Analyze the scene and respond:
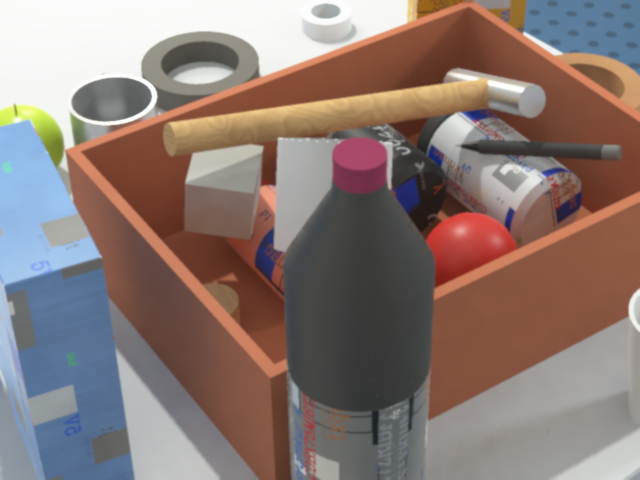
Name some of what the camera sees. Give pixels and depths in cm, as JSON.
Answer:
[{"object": "cube", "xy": [223, 191], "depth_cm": 106.3}, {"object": "jar", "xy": [501, 179], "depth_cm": 113.9}]

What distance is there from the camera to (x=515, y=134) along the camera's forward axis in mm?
1175

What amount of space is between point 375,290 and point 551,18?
6.691 ft

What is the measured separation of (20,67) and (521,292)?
24.79 inches

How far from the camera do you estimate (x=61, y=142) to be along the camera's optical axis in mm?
1236

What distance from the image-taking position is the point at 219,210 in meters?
1.08

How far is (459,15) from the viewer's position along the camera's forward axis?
124.9 centimetres

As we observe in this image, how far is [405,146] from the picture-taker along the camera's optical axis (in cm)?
116.0

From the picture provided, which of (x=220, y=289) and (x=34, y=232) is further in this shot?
(x=220, y=289)

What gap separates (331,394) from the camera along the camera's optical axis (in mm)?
823

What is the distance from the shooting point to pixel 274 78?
116.5 centimetres

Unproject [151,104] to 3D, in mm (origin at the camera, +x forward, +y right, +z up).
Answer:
(1216, -146, 117)

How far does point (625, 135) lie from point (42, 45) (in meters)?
0.62

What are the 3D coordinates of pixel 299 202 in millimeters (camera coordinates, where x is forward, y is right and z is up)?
(1005, -15, 27)

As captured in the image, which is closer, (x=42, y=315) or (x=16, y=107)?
(x=42, y=315)

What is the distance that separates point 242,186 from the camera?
41.93 inches

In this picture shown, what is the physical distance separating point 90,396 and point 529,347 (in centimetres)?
33.7

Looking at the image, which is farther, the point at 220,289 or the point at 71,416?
the point at 220,289
